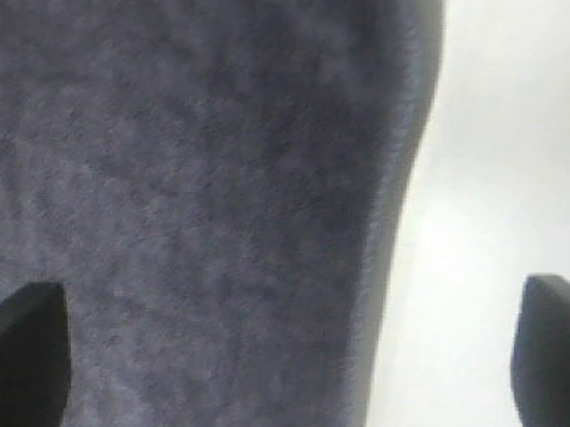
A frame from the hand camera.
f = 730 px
Q1. For this image, determine the depth of point (x=150, y=355).
A1. ~0.279 metres

Q2. What's the 3D distance point (x=307, y=296) to point (x=150, y=355)?
A2. ~0.072 metres

Q3. Is point (x=307, y=296) less than 0.32 metres out from the lens?
A3. Yep

